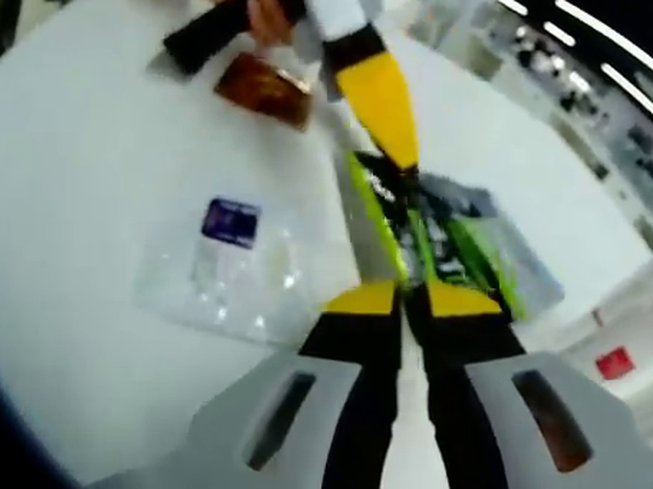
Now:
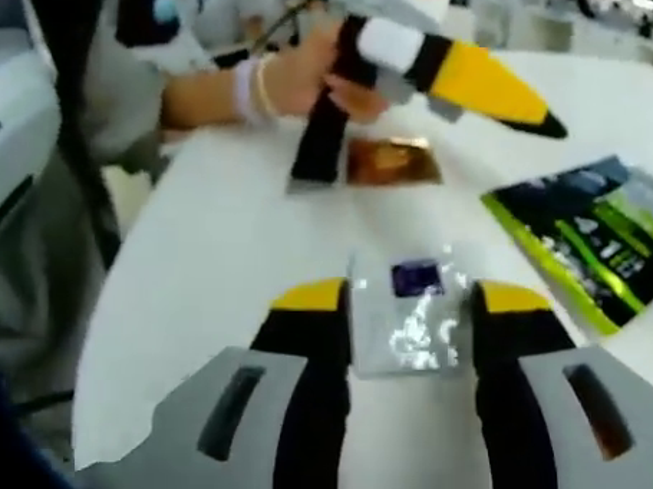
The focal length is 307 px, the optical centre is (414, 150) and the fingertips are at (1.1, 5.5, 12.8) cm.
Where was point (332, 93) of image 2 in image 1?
[252, 0]
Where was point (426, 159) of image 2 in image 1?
[299, 104]
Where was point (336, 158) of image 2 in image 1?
[209, 56]
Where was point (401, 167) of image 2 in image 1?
[272, 98]
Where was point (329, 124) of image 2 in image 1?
[226, 22]
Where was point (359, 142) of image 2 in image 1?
[249, 59]
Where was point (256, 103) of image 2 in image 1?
out of view
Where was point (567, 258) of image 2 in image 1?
[406, 249]
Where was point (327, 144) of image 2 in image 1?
[211, 39]
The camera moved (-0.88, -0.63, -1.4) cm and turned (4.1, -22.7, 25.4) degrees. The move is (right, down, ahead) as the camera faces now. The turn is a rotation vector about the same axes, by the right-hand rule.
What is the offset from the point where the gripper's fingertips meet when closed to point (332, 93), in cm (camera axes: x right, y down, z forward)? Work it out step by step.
Same point in image 1: (252, 0)
Lens distortion: too large to triangulate
Depth ≈ 19.1 cm
Right of the camera ≈ -5.3 cm
Down from the camera ≈ -3.7 cm
Offset = (right, down, depth) − fingertips = (-5.3, -3.7, 19.1) − (1.1, 5.5, 12.8) = (-6.4, -9.2, 6.3) cm
Is that point where the fingertips would close? no
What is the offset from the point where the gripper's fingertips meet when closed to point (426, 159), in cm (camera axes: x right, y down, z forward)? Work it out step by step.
Same point in image 1: (299, 104)
Lens distortion: small
Corrected for the turn = (299, 104) rotated by (-4.1, 22.7, -25.4) degrees = (419, 152)
Parallax in x = 419 − 426 = -7 px, too small to triangulate
Depth ≈ 22.2 cm
Right of the camera = (x − centre x) × depth / focal length = (426 − 414) × 22.2 / 307 = 0.9 cm
Down from the camera = (y − centre y) × depth / focal length = (159 − 150) × 22.2 / 307 = 0.7 cm
Offset = (right, down, depth) − fingertips = (0.9, 0.7, 22.2) − (1.1, 5.5, 12.8) = (-0.2, -4.8, 9.4) cm
Is that point where the fingertips would close? no
